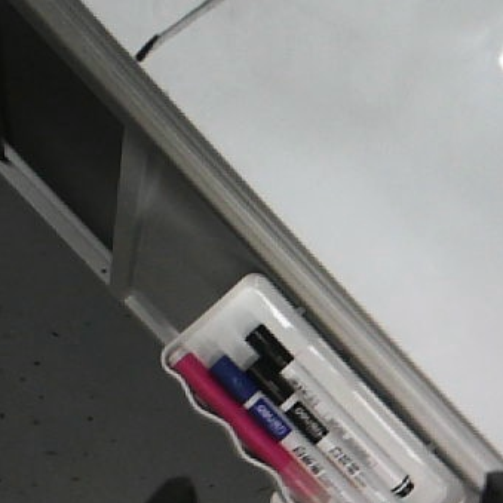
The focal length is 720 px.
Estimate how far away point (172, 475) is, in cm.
108.7
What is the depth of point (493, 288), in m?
0.291
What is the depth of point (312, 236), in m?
0.308
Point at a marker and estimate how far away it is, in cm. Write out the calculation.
Pixel: (374, 459)
Opposite edges: (252, 330), (408, 493)
Size in pixels = √((408 − 252)² + (493 − 330)²) = 226 px
Real size ≈ 14.3 cm
Depth = focal length × real size ÷ size in pixels = 720 × 14.3 ÷ 226 = 45.6 cm
